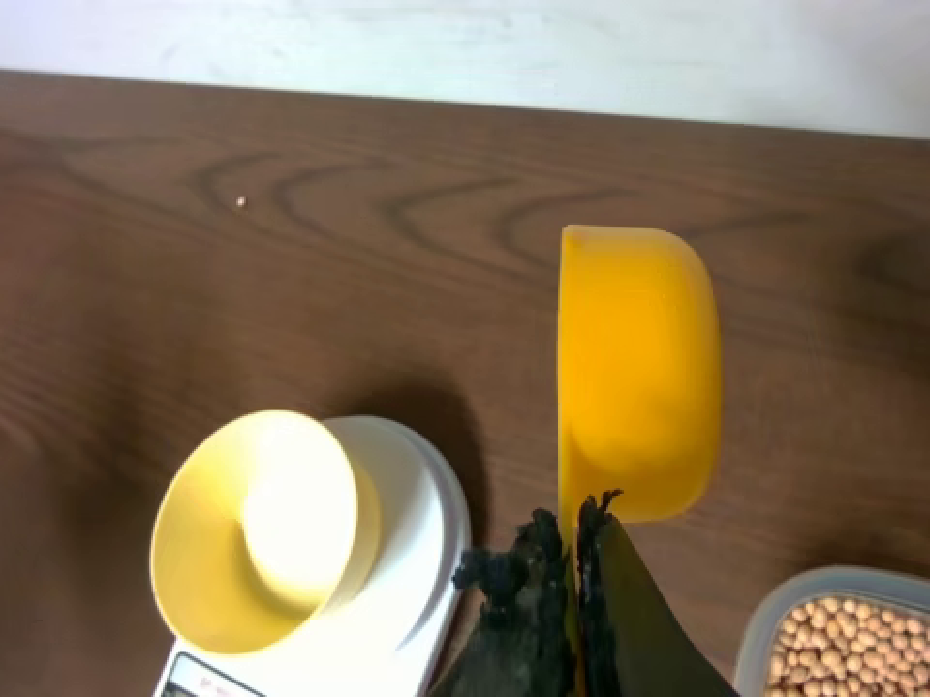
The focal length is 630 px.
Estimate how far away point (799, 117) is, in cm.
41.3
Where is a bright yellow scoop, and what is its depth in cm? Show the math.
Location: (638, 310)
Edge pixels: (558, 385), (719, 385)
Apparent size = 719 - 558 = 161 px
True size ≈ 2.7 cm
Distance from the camera = focal length * true size / apparent size = 630 * 2.7 / 161 = 10.6 cm
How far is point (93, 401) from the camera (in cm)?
47.0
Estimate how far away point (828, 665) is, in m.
0.257
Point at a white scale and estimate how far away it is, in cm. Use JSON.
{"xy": [361, 651], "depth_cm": 32.1}
